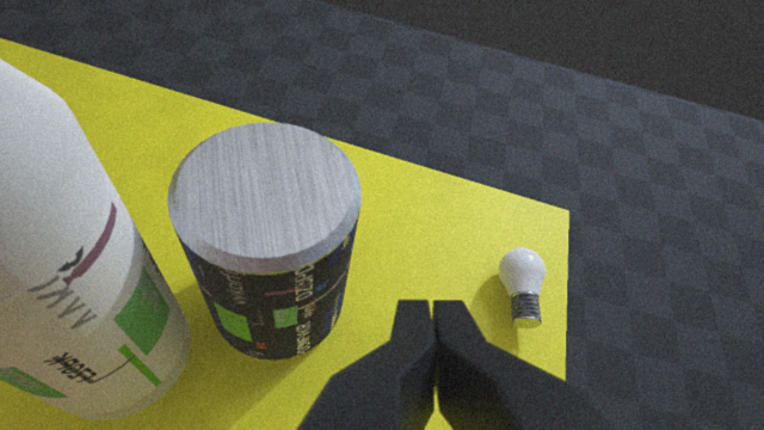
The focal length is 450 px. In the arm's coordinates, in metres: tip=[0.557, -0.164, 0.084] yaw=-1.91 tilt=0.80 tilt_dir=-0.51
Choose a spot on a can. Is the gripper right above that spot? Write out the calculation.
Can: at (267, 233)
Where the gripper would land, going straight down: (375, 413)
Gap right in the picture ≈ -0.055 m
Gap up in the picture ≈ 0.037 m
Picture right, in the arm's axes = (cos(yaw), sin(yaw)) = (cos(-1.91), sin(-1.91)) = (-0.333, -0.943)
Picture up, in the arm's axes = (-sin(yaw), cos(yaw)) = (0.943, -0.333)
Move = gap right × picture right + gap up × picture up = -0.055 × (-0.333, -0.943) + 0.037 × (0.943, -0.333) = (0.053, 0.040) m
Goal = tip + move = (0.557, -0.164) + (0.053, 0.040) = (0.610, -0.124) m
Length of the move = √(0.053² + 0.040²) = 0.066 m
Lined up (within 0.02 m)? 0.066 ≥ 0.02, so no
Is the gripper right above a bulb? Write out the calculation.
Bulb: at (523, 286)
Where the gripper would land, going straight down: (375, 413)
Gap right in the picture ≈ 0.083 m
Gap up in the picture ≈ 0.071 m
Picture right, in the arm's axes = (cos(yaw), sin(yaw)) = (cos(-1.91), sin(-1.91)) = (-0.333, -0.943)
Picture up, in the arm's axes = (-sin(yaw), cos(yaw)) = (0.943, -0.333)
Move = gap right × picture right + gap up × picture up = 0.083 × (-0.333, -0.943) + 0.071 × (0.943, -0.333) = (0.039, -0.102) m
Goal = tip + move = (0.557, -0.164) + (0.039, -0.102) = (0.596, -0.266) m
Length of the move = √(0.039² + (-0.102)²) = 0.109 m
Lined up (within 0.02 m)? 0.109 ≥ 0.02, so no
